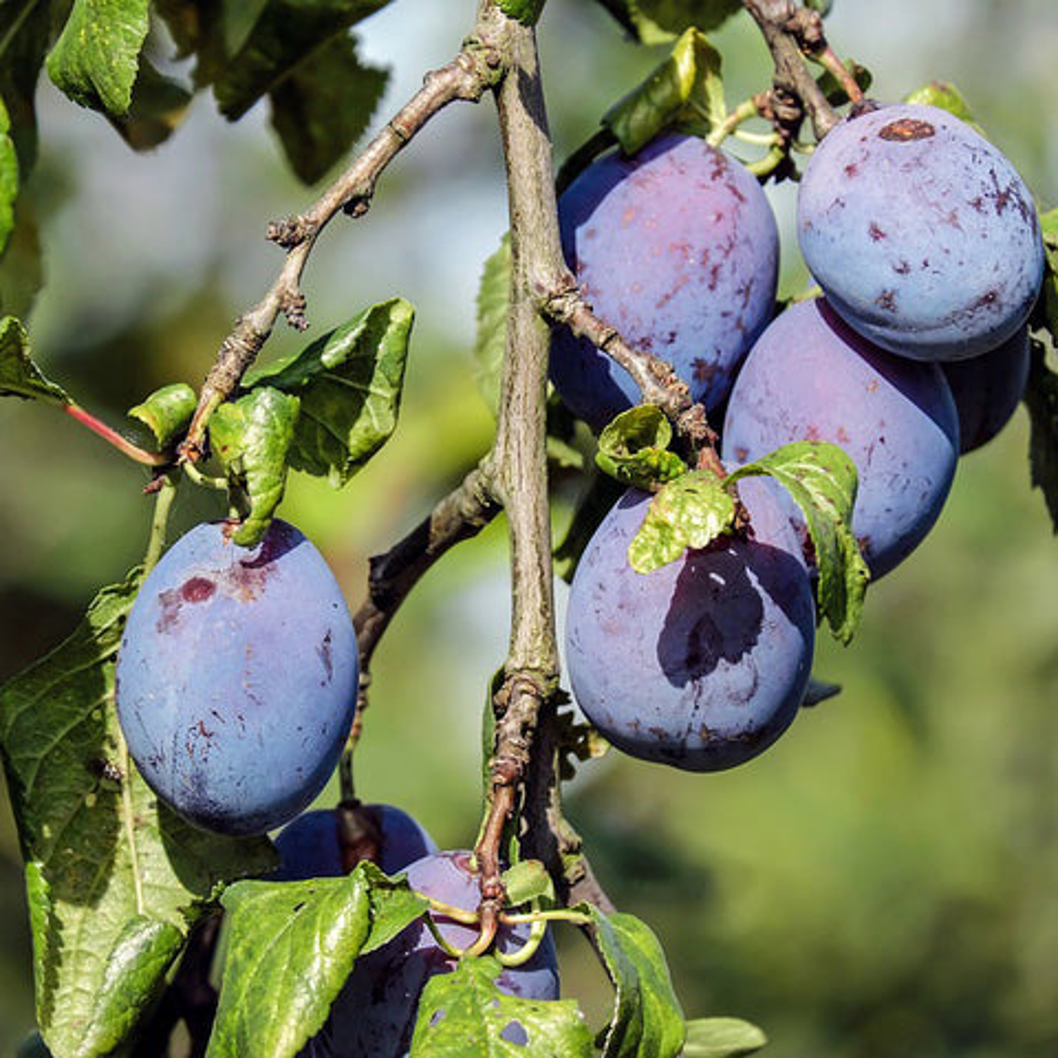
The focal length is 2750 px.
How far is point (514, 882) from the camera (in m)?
0.404
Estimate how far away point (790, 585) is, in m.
0.425
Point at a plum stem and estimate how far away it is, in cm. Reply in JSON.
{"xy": [325, 210], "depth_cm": 41.7}
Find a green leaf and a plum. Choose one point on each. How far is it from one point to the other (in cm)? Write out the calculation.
Green leaf: at (825, 523), depth ≈ 40.3 cm
Plum: at (239, 677), depth ≈ 40.9 cm
Gap in the image plane ≈ 9.0 cm
Depth gap = 40.9 − 40.3 = 0.6 cm
Total distance = √(gap in the image plane² + depth gap²) = √(9.0² + 0.6²) = 9.0 cm
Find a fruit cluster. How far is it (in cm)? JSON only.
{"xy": [783, 384], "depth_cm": 45.6}
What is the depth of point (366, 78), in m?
0.568
